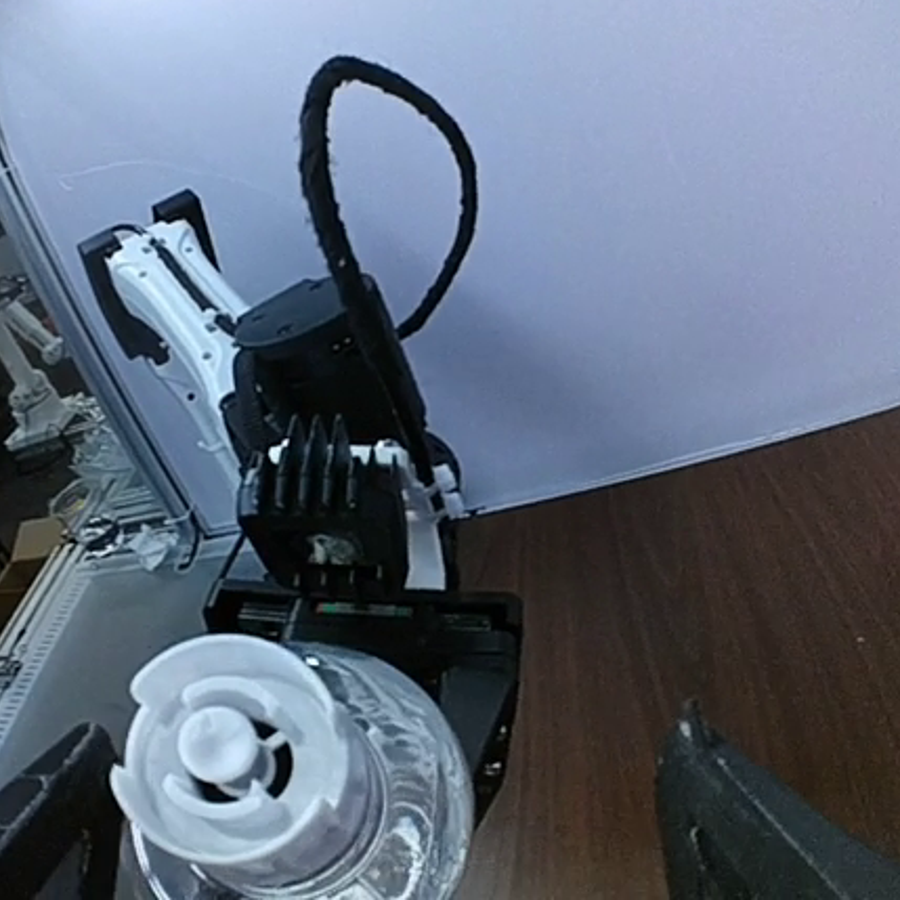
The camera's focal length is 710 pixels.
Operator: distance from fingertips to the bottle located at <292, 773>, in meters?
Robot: The bottle located at <292, 773> is 0.019 meters away.
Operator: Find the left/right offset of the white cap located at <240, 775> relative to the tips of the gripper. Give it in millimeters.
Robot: For the white cap located at <240, 775>: 18 millimeters left.
